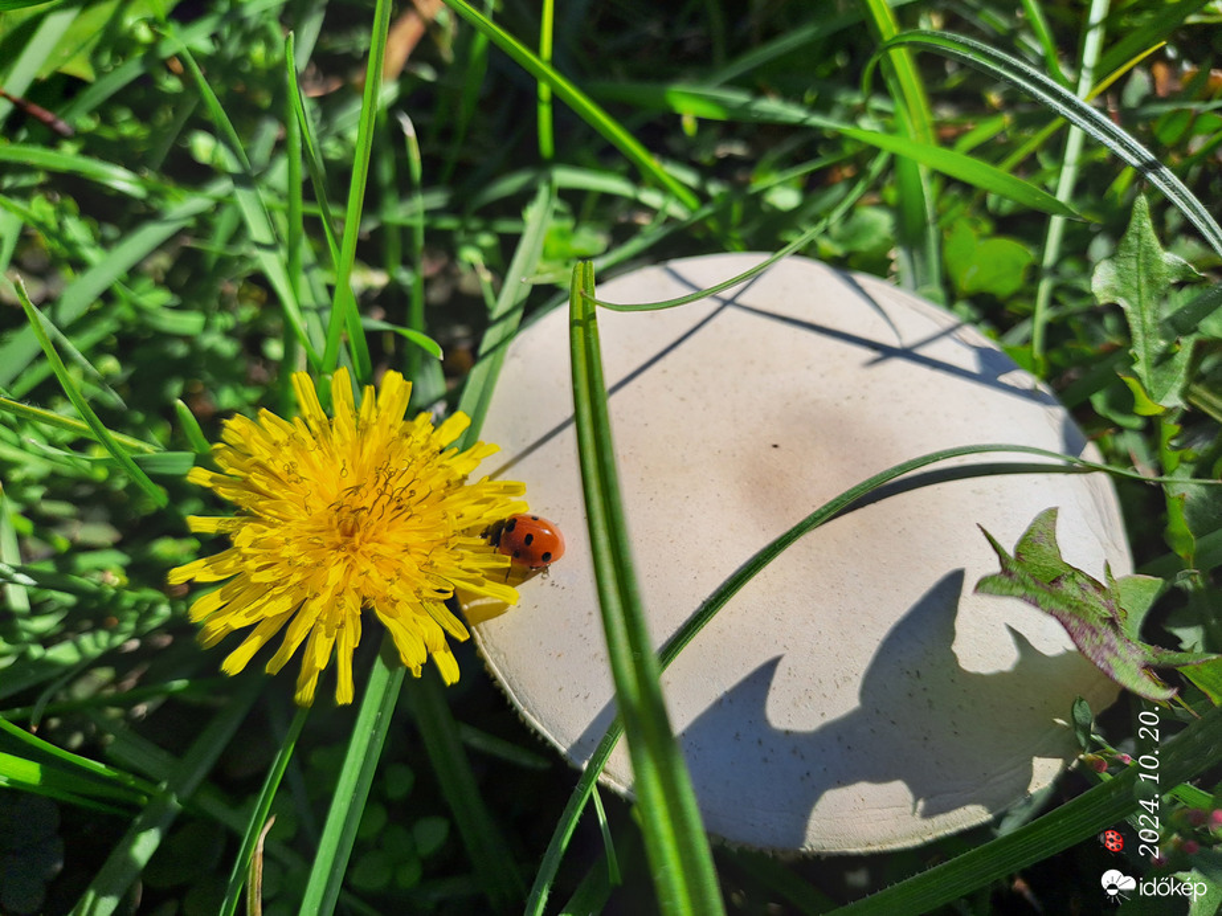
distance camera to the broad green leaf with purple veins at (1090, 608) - 0.09 m
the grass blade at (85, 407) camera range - 0.10 m
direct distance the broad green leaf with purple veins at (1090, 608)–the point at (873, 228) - 0.07 m
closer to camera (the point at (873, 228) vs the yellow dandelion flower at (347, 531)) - The yellow dandelion flower at (347, 531)
